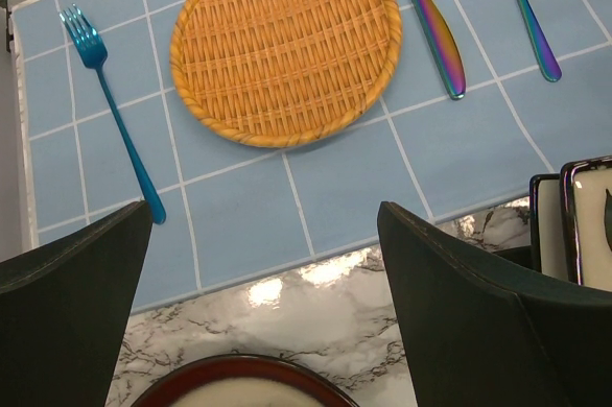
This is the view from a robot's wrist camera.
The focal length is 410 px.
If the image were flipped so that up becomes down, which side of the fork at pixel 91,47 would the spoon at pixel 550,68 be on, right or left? right
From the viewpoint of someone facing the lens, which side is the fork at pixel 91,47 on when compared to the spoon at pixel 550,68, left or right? right
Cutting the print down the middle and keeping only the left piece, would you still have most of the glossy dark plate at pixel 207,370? yes
